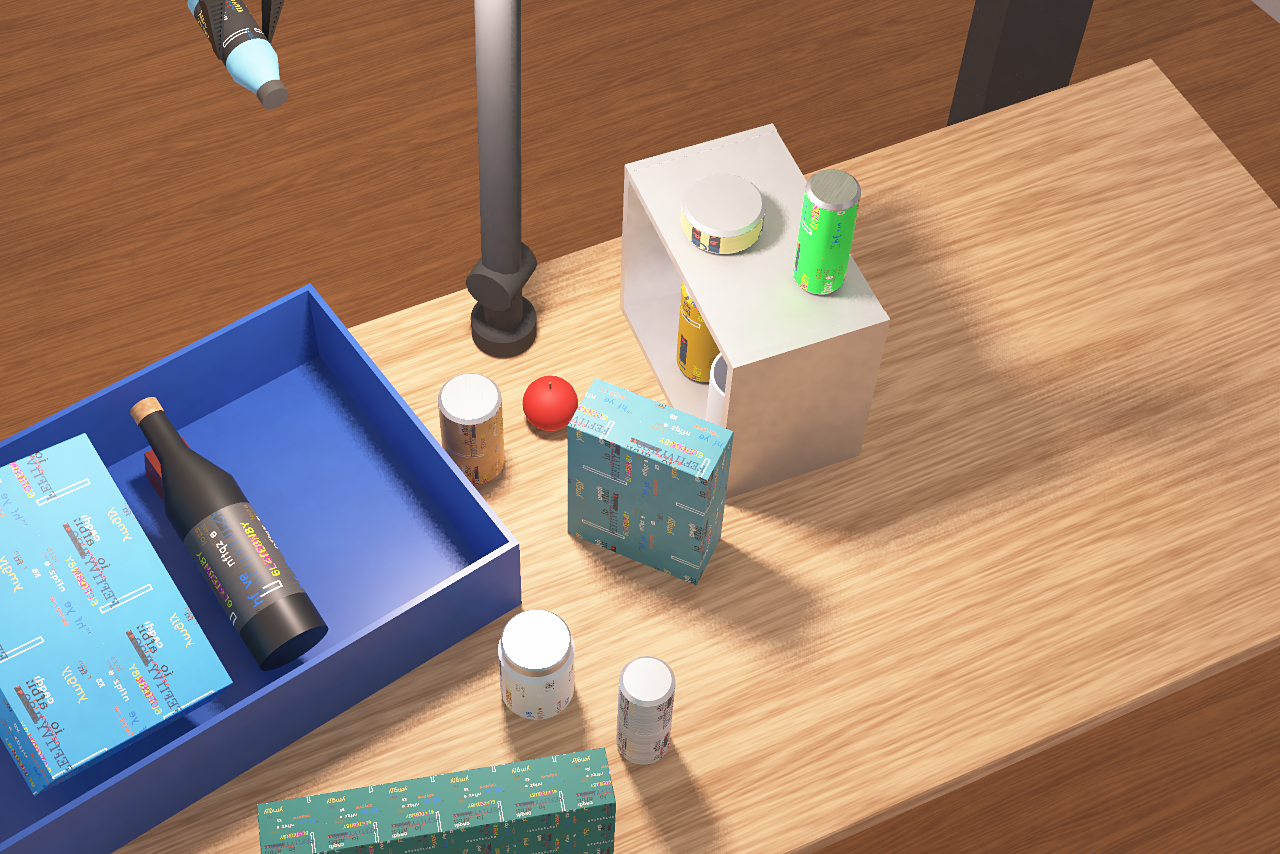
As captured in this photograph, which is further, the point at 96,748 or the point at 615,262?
the point at 615,262

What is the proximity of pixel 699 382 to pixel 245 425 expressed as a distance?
50.2 centimetres

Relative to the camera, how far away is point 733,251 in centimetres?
194.2

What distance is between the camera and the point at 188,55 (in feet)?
11.592

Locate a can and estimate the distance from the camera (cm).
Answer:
(473, 426), 197.1 cm

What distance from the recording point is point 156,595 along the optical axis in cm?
182.8

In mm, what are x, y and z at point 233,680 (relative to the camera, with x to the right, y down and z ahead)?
(-407, 254, 1921)

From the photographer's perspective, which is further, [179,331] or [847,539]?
[179,331]

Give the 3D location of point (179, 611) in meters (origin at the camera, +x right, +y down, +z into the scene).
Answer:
(-0.440, 0.176, 1.834)

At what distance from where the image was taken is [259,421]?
6.894 feet

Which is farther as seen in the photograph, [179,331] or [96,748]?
[179,331]

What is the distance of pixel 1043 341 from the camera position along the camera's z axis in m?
2.203

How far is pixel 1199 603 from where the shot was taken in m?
2.010

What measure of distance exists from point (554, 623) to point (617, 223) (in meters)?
1.577

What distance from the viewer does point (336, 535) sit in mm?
2021

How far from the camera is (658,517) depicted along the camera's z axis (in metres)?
1.930

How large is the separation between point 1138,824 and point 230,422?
4.695ft

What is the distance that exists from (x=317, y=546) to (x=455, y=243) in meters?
1.357
